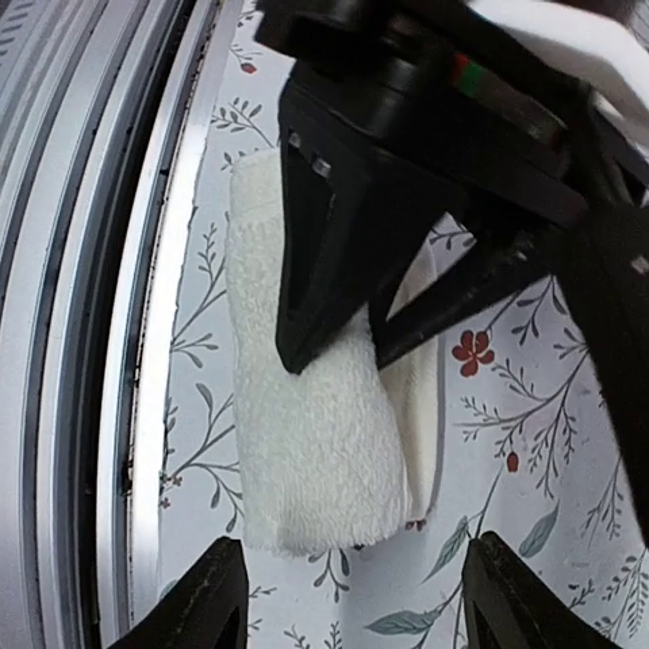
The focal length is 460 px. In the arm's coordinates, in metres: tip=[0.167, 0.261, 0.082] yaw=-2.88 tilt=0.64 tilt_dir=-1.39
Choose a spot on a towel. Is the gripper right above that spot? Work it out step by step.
Towel: at (337, 452)
Spot straight below the gripper: (350, 530)
Offset right in the picture ≈ -0.002 m
Offset up in the picture ≈ 0.022 m
Picture right, in the arm's axes = (cos(yaw), sin(yaw)) = (cos(-2.88), sin(-2.88)) = (-0.966, -0.259)
Picture up, in the arm's axes = (-sin(yaw), cos(yaw)) = (0.259, -0.966)
Move = offset right × picture right + offset up × picture up = -0.002 × (-0.966, -0.259) + 0.022 × (0.259, -0.966) = (0.008, -0.021) m
New position = tip + move = (0.167, 0.261) + (0.008, -0.021) = (0.175, 0.240) m
Distance to move = √(0.008² + (-0.021)²) = 0.022 m
Lined up (within 0.02 m)? 0.022 ≥ 0.02, so no
